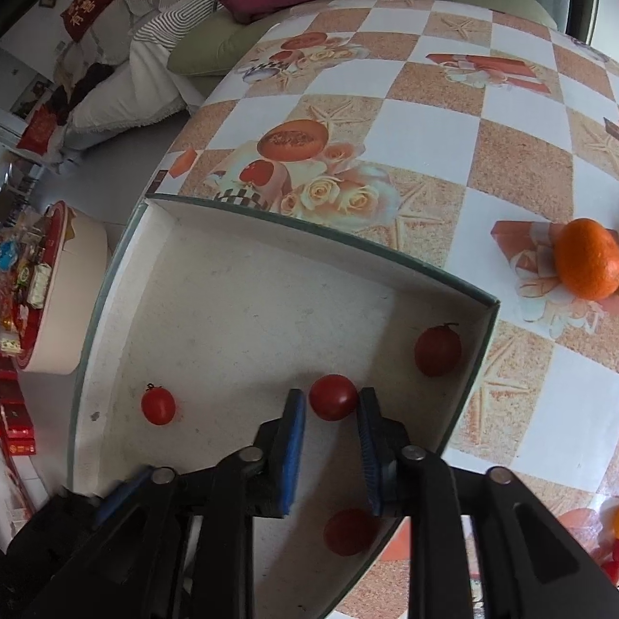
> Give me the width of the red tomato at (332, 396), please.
0.8 inches
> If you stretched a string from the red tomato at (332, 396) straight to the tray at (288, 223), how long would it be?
2.9 inches
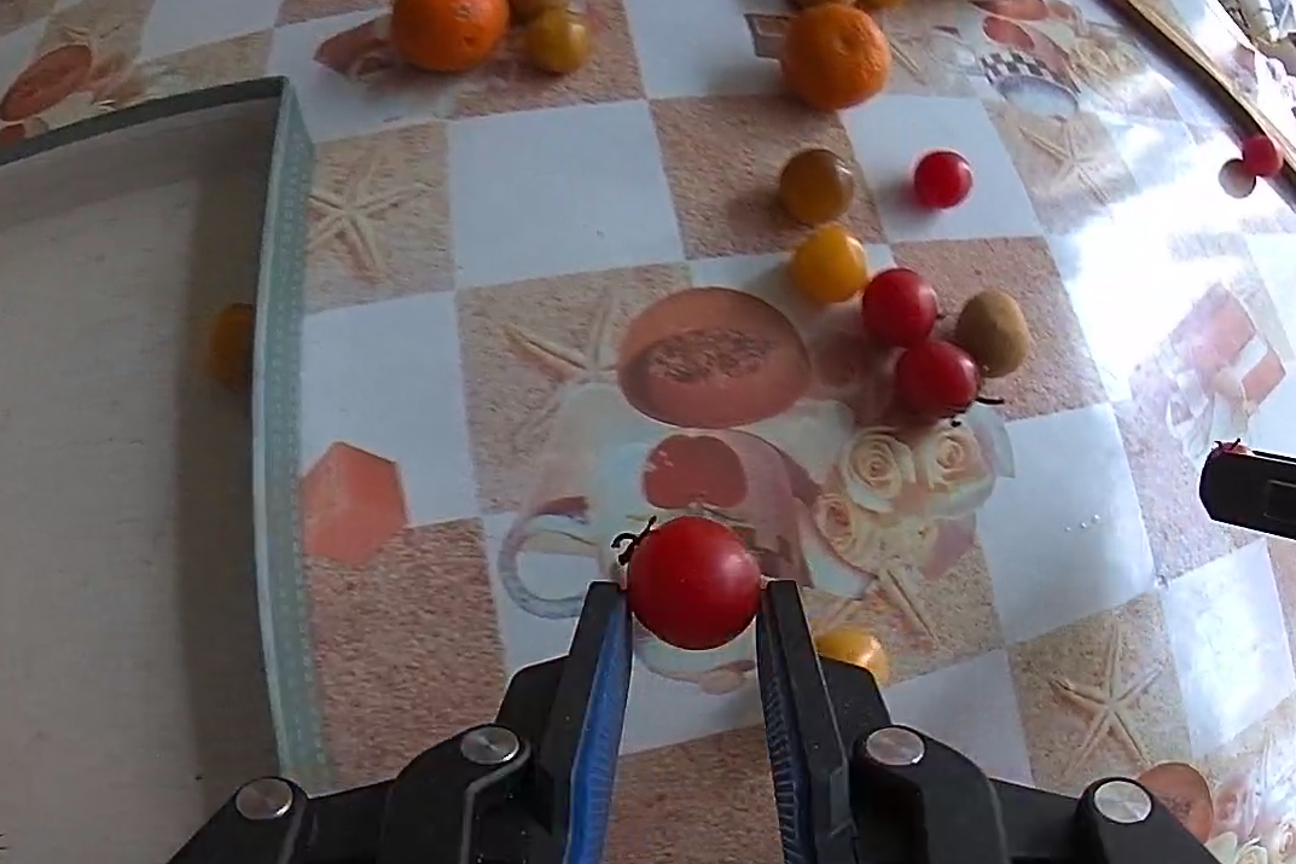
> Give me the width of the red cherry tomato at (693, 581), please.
0.9 inches
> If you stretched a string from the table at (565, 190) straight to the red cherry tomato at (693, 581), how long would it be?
5.5 inches
